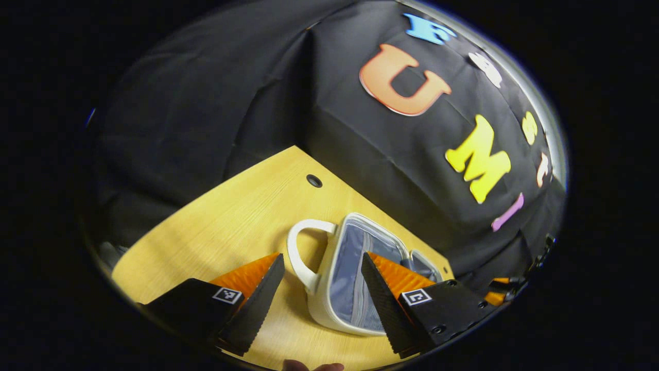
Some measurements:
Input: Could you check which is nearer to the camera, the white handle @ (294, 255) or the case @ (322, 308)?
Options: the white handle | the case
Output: the case
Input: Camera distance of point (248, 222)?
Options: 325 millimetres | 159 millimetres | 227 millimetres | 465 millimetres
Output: 227 millimetres
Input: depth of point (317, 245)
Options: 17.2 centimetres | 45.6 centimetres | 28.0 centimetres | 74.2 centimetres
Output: 28.0 centimetres
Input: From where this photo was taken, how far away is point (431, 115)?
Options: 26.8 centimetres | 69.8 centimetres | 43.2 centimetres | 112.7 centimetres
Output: 43.2 centimetres
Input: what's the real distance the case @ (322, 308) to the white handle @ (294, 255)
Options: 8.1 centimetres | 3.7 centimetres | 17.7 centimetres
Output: 8.1 centimetres
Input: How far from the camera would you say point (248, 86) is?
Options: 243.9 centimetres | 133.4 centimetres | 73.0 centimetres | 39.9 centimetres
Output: 39.9 centimetres
